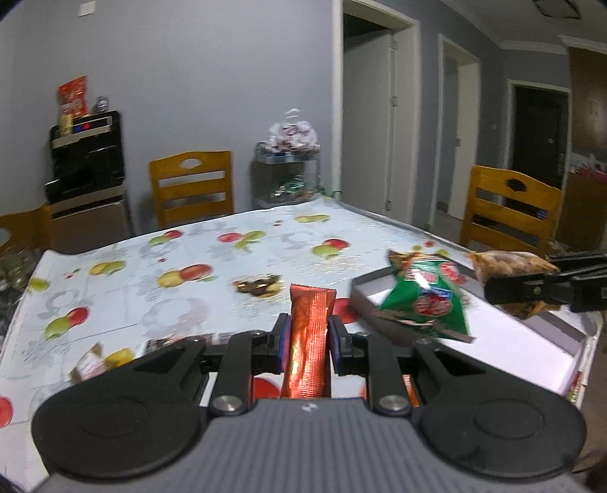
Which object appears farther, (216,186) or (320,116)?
(320,116)

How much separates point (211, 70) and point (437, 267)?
5.023 ft

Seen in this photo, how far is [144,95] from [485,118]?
3.58 metres

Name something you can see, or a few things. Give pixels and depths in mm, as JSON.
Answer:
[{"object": "table", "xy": [151, 273], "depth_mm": 468}, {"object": "green snack bag", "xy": [424, 303], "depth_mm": 275}, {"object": "tan snack pack", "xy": [508, 261], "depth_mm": 161}, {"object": "tray", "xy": [531, 341], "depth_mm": 281}, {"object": "red stick packet", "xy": [309, 341], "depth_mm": 128}]

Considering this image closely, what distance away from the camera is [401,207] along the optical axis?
2.57 m

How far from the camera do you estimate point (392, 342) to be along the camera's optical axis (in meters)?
0.31

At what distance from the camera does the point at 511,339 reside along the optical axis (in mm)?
293

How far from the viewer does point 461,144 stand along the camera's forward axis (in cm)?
292.9

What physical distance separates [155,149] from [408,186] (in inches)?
82.32

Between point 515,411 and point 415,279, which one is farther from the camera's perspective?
point 415,279

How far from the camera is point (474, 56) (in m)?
2.24

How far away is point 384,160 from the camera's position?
254.9 cm

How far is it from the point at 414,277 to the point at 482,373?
235mm

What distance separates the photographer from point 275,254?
21.33 inches

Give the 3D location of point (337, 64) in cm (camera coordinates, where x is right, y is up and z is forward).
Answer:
(20.0, 127.9, 159.9)

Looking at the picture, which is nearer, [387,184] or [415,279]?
[415,279]

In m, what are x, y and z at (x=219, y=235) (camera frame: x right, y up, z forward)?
(-0.203, 0.039, 0.628)

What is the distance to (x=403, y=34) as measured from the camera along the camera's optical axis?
6.121 feet
